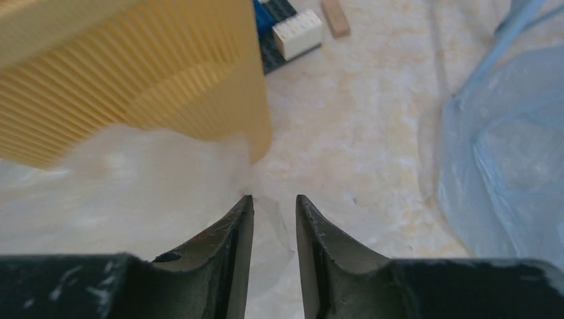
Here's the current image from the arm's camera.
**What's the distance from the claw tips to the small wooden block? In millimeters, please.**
Roughly 386 millimetres

